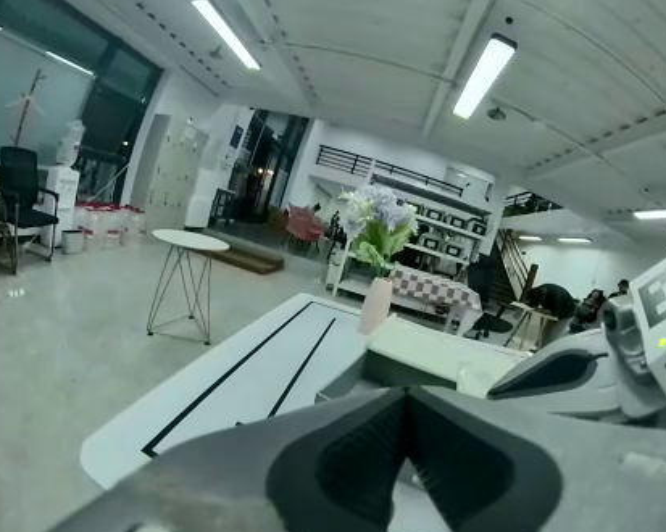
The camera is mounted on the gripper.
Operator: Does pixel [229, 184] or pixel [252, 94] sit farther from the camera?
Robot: Pixel [229, 184]
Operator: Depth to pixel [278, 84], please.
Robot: About 2.99 metres
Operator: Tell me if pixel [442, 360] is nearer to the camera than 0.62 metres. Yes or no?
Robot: Yes
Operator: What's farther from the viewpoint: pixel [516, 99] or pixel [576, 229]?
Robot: Pixel [576, 229]
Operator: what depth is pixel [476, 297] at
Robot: About 1.82 metres
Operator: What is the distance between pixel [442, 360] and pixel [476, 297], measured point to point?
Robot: About 1.87 metres
